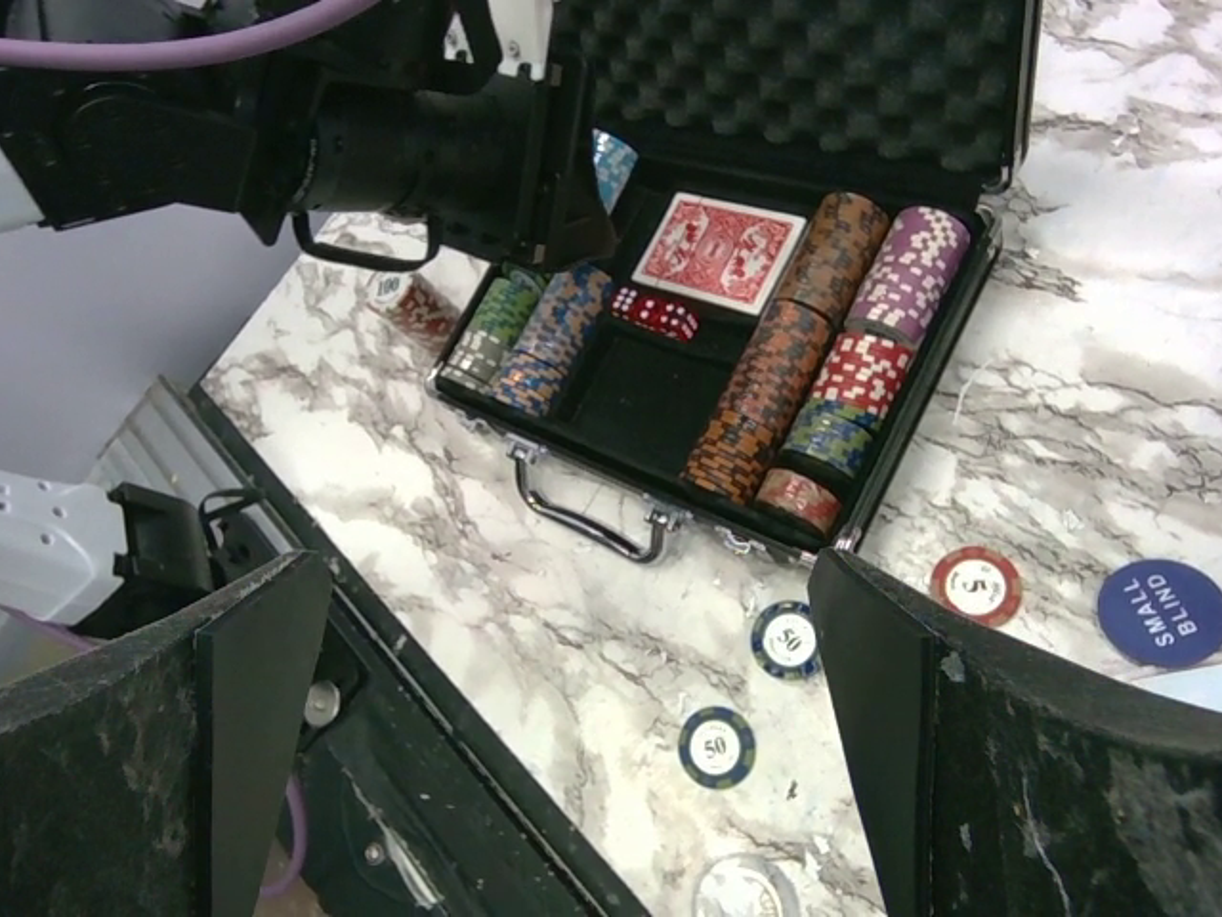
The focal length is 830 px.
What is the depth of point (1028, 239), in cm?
44.0
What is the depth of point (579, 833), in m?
0.44
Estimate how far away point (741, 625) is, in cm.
43.7
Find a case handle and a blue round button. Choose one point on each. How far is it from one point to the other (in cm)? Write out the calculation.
Case handle: pixel (659, 516), depth: about 44.5 cm
Blue round button: pixel (1159, 602), depth: about 35.3 cm
Gap in the image plane: about 21.1 cm
Depth gap = 44.5 - 35.3 = 9.2 cm
Straight-line distance = sqrt(gap in the image plane^2 + depth gap^2) = sqrt(21.1^2 + 9.2^2) = 23.0 cm
